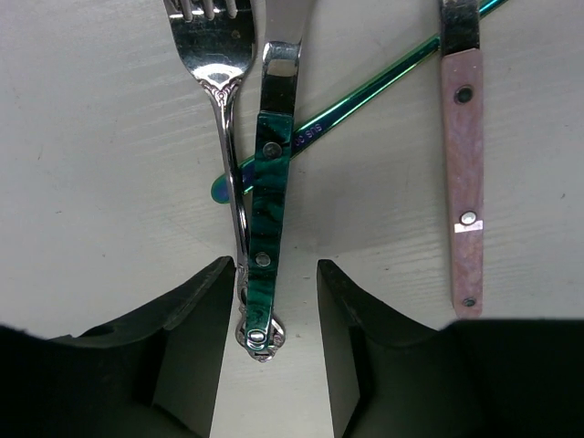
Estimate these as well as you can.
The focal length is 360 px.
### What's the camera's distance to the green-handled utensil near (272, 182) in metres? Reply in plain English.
Estimated at 0.128 metres.

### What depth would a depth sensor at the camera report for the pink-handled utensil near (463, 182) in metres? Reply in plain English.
Somewhere near 0.127 metres.

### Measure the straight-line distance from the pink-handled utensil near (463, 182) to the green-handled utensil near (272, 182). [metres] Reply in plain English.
approx 0.068 metres

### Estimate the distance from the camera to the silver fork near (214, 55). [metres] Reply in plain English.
Roughly 0.114 metres from the viewpoint.

